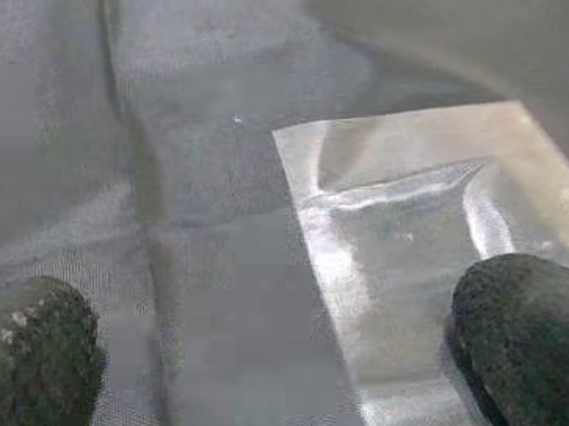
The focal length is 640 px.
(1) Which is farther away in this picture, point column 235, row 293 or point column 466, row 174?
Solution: point column 466, row 174
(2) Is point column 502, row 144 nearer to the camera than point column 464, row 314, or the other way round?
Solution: point column 464, row 314
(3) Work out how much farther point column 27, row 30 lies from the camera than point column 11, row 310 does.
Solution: 9.9 centimeters
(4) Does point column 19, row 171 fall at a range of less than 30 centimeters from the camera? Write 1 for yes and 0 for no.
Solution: 1
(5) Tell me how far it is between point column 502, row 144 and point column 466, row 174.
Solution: 1.6 centimeters
